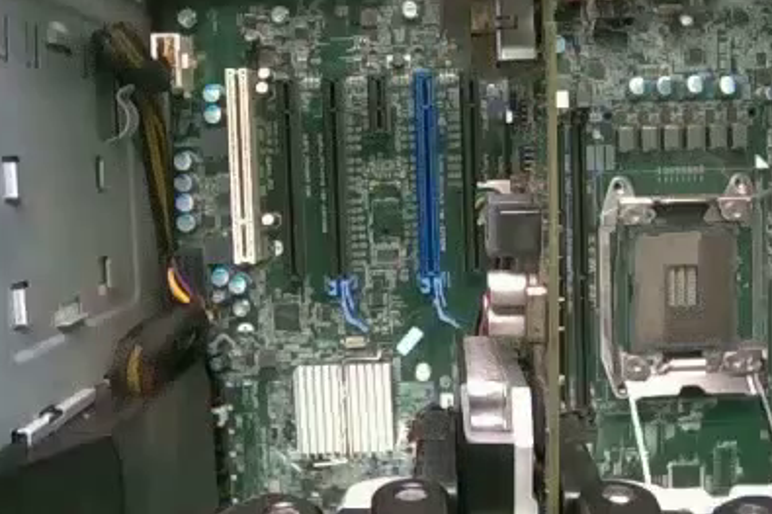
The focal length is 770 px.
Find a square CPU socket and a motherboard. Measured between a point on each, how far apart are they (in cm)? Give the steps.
Square CPU socket: at (683, 290), depth ≈ 36.1 cm
Motherboard: at (344, 149), depth ≈ 35.7 cm
Gap across the image ≈ 17.1 cm
Depth gap = 36.1 - 35.7 = 0.4 cm
Total distance = √(gap across the image² + depth gap²) = √(17.1² + 0.4²) = 17.1 cm
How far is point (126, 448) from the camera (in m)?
0.256
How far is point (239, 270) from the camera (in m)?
0.357
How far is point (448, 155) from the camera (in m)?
0.355
